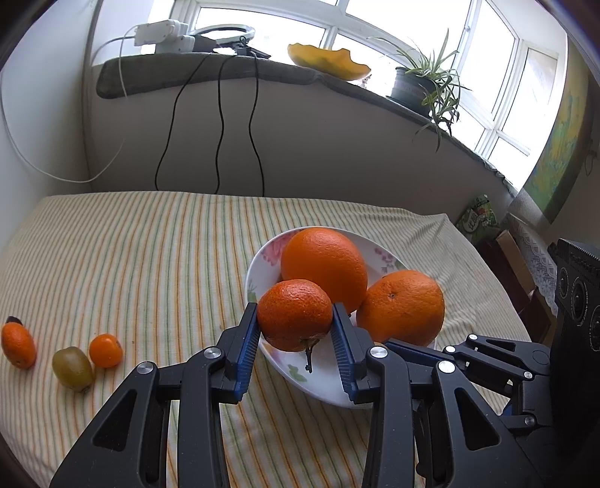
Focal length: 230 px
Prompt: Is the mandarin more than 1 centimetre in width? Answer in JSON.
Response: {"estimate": true}

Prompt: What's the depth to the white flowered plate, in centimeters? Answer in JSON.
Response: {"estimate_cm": 13.5}

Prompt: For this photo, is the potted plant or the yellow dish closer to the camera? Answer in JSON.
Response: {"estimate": "yellow dish"}

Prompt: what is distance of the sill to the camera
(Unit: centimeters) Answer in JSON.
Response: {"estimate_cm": 28.5}

